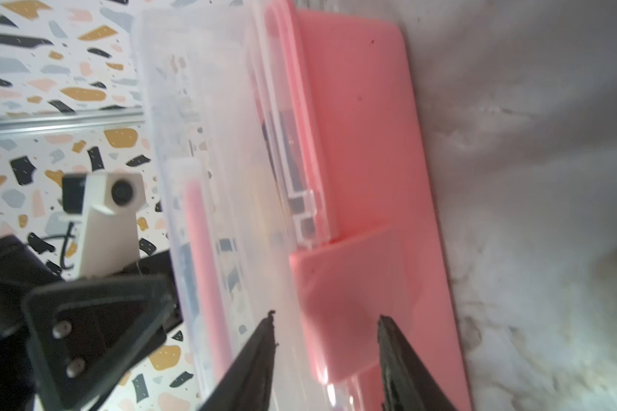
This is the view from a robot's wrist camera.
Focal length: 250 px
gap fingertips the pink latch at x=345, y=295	14 mm
